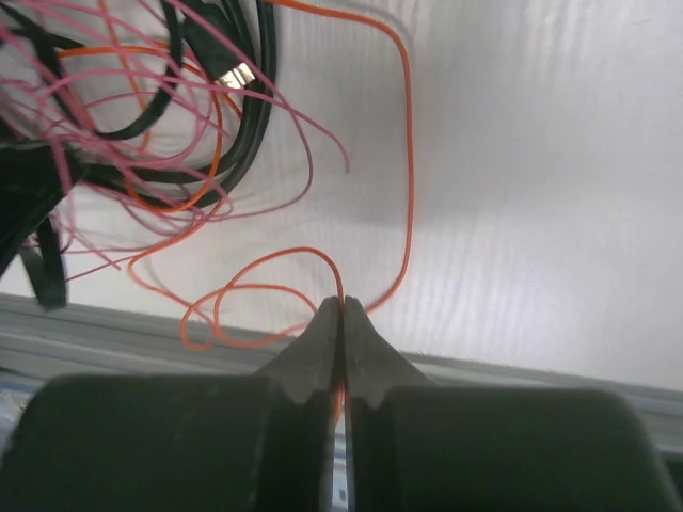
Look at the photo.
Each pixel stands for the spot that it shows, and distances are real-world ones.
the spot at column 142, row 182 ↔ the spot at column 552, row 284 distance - 0.186 meters
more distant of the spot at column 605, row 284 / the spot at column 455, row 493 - The spot at column 605, row 284
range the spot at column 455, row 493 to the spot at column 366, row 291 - 0.169 meters
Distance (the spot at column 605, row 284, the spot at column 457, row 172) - 0.077 meters
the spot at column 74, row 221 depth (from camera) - 0.218 meters
